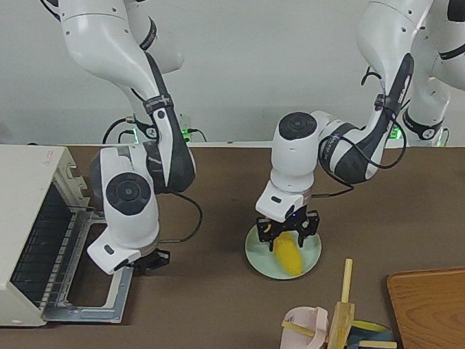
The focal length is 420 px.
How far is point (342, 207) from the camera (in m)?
1.117
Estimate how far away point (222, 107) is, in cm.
187.4
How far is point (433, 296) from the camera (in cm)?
96.3
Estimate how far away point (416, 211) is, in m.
1.111
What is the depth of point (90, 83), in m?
1.751
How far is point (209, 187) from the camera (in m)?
1.150
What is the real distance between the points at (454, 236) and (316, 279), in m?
0.374
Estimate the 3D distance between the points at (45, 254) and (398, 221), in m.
0.863
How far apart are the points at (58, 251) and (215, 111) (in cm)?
111.0
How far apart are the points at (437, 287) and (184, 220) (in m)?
0.641
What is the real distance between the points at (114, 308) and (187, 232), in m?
0.259
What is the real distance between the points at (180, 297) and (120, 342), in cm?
15.4
